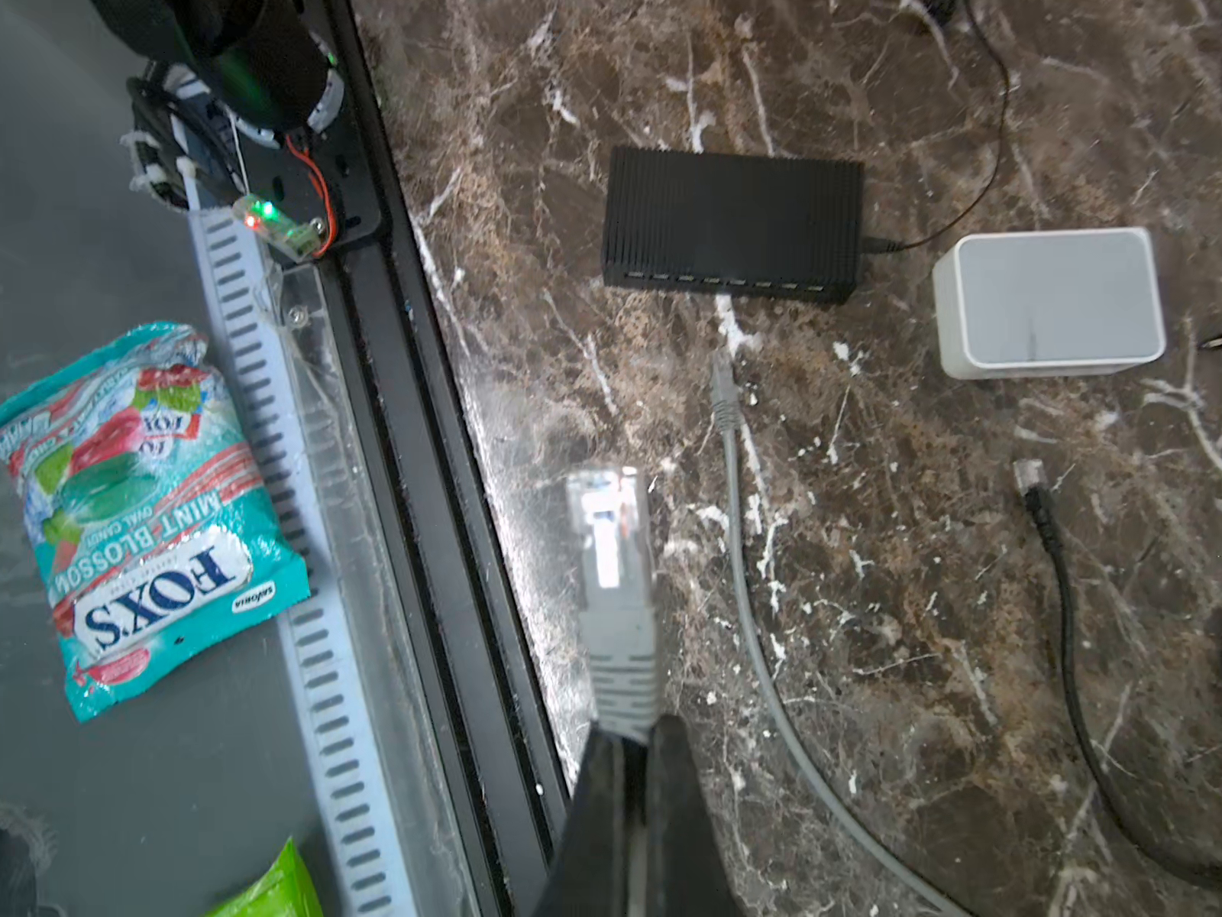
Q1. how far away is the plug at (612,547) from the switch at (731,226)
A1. roughly 242 millimetres

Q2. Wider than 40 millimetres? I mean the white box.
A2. Yep.

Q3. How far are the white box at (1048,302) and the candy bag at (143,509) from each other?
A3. Close to 479 millimetres.

